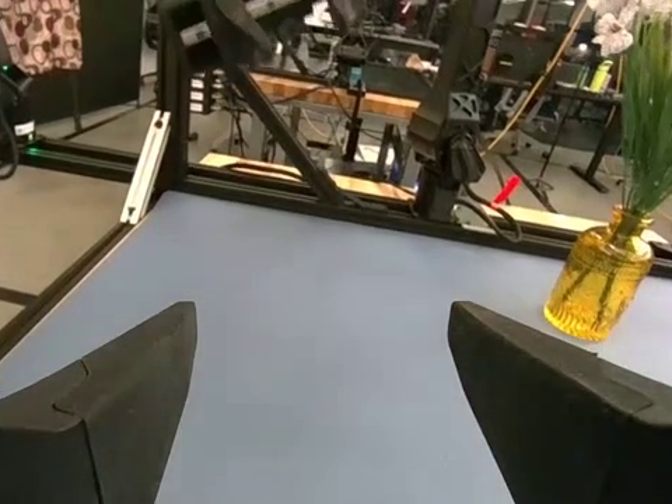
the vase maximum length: 13 cm.
